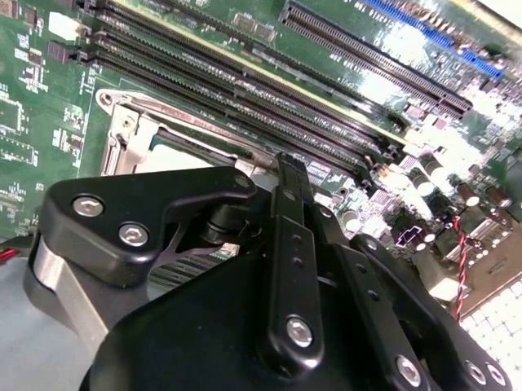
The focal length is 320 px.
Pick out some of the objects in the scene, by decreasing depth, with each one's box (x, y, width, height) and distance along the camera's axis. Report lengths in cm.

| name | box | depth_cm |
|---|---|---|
| cylindrical capacitor | [410, 235, 17, 17] | 17.8 |
| cylindrical capacitor | [340, 210, 21, 22] | 17.5 |
| cylindrical capacitor | [417, 219, 19, 24] | 17.3 |
| cylindrical capacitor | [485, 187, 27, 21] | 16.4 |
| cylindrical capacitor | [408, 168, 27, 28] | 16.0 |
| cylindrical capacitor | [455, 182, 25, 25] | 16.0 |
| cylindrical capacitor | [421, 155, 27, 27] | 15.6 |
| red twisted wire | [453, 217, 14, 106] | 15.3 |
| green computer motherboard | [0, 0, 522, 260] | 14.9 |
| black PCIe slot | [86, 0, 323, 131] | 14.4 |
| black PCIe slot | [82, 51, 293, 141] | 13.8 |
| black PCIe slot | [95, 31, 289, 132] | 13.1 |
| black PCIe slot | [99, 10, 279, 134] | 12.7 |
| black PCIe slot | [281, 1, 191, 118] | 11.9 |

